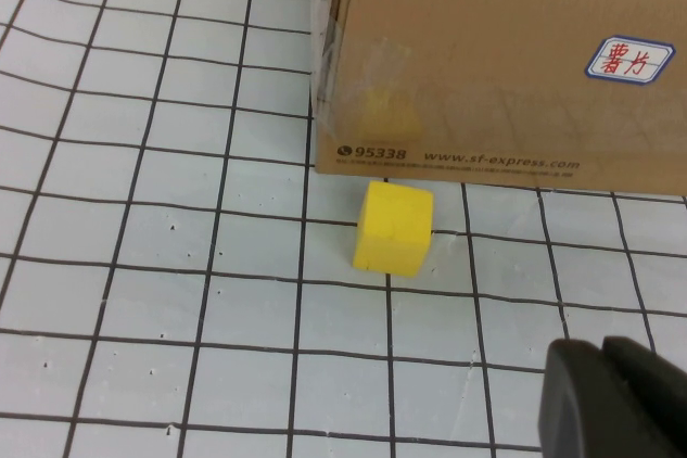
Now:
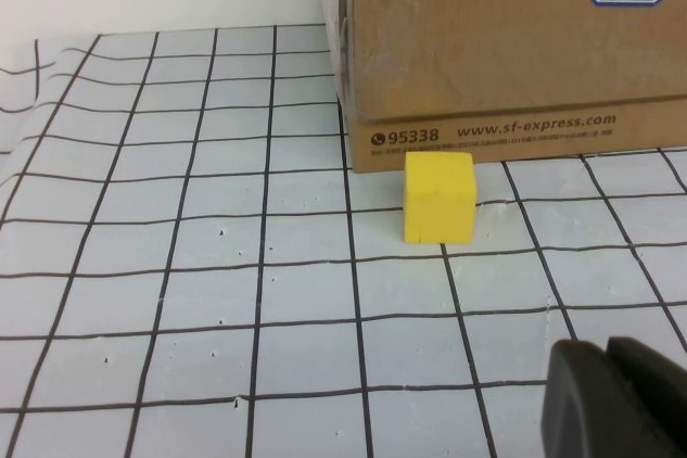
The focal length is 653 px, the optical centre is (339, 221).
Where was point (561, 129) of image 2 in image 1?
[525, 167]
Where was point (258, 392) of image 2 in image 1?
[191, 421]
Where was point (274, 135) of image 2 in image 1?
[239, 106]
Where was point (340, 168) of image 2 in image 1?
[302, 164]
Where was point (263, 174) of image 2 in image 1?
[222, 157]
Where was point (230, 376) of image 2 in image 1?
[165, 399]
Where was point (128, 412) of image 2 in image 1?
[64, 427]
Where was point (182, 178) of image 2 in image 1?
[137, 149]
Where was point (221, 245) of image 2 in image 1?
[171, 243]
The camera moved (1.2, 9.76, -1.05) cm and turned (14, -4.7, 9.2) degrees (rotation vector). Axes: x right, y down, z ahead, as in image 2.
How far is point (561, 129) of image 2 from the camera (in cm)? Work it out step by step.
In image 1: (525, 167)
Lens distortion: small
With the camera's turn undone = (525, 167) rotated by (-14, 4.7, -9.2) degrees = (587, 293)
Parallax in y = 293 - 129 = 164 px
Pixels from centre = 293 - 221 = 72 px
Depth = (focal length · move down - pixels from centre · move ahead) / parallax = (653 · 9.76 - 72 · (-1.05)) / 164 = (6373.28 - (-75.6)) / 164 = 6448.88 / 164 = 39.3 cm
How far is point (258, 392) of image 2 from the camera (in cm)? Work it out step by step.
In image 1: (191, 421)
Lens distortion: small
With the camera's turn undone = (191, 421) rotated by (-14, 4.7, -9.2) degrees = (283, 629)
Parallax in y = 629 - 392 = 237 px
Pixels from centre = 629 - 221 = 408 px
Depth = (focal length · move down - pixels from centre · move ahead) / parallax = (653 · 9.76 - 408 · (-1.05)) / 237 = (6373.28 - (-428.4)) / 237 = 6801.68 / 237 = 28.7 cm
